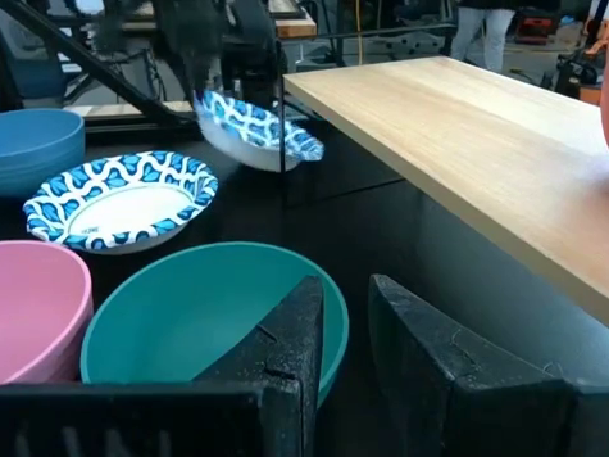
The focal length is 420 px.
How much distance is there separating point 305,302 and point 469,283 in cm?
32.3

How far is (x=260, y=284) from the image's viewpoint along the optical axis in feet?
1.01

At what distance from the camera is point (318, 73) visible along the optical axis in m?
0.40

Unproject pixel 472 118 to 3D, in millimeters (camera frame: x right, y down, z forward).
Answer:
(121, -79, 297)

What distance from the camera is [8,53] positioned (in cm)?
58.1

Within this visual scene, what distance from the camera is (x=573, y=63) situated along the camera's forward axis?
2.41 metres

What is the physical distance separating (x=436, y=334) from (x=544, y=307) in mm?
329

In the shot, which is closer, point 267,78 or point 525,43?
point 267,78

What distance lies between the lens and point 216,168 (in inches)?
22.13

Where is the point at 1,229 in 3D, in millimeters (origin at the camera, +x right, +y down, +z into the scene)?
(-325, 1, 452)

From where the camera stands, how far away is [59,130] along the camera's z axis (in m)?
0.54

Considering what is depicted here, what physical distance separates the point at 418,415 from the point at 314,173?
488mm

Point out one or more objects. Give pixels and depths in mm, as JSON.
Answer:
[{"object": "bowl", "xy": [255, 129], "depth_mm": 573}]

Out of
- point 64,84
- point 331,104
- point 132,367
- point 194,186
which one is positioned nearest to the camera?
point 132,367

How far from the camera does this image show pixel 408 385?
78 millimetres

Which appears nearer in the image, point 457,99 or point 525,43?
point 457,99

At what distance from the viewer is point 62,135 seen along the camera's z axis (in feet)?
1.79
